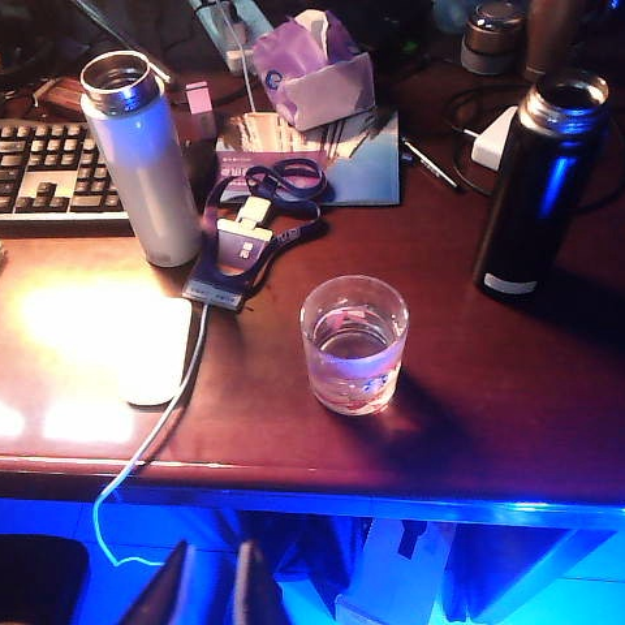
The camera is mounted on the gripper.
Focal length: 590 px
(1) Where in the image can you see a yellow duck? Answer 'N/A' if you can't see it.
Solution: N/A
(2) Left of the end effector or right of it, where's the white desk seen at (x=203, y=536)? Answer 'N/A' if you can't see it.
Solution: N/A
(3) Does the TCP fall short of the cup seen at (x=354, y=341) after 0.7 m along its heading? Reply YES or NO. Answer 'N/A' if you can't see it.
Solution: NO
